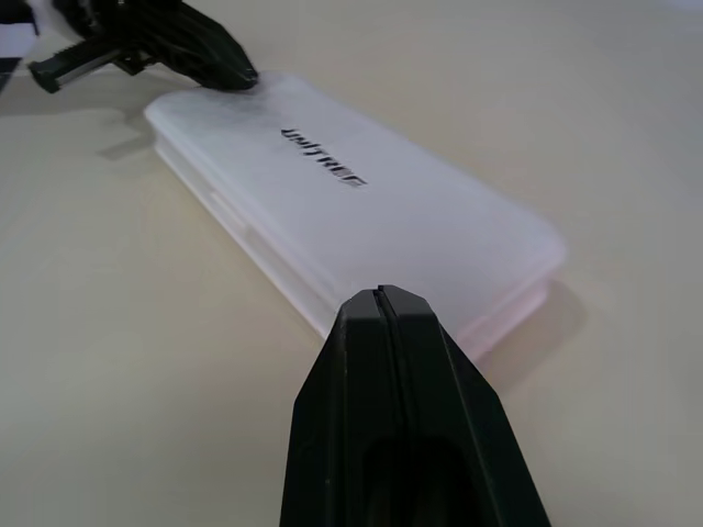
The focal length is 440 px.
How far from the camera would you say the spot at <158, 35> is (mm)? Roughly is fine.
~206 mm
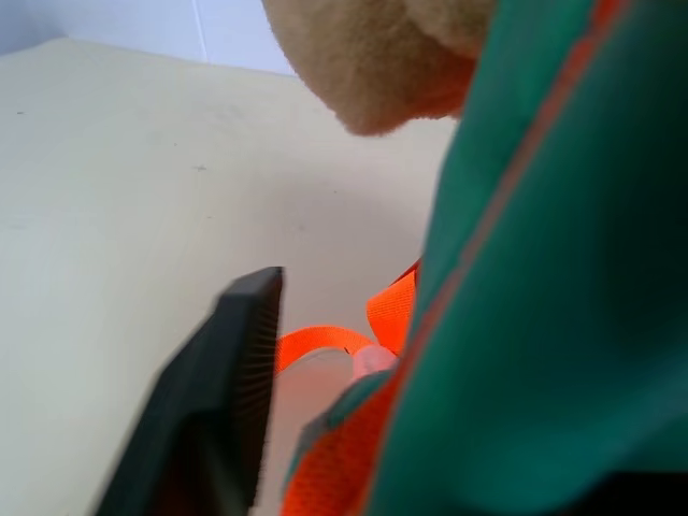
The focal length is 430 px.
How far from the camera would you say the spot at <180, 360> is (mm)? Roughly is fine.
~68 mm
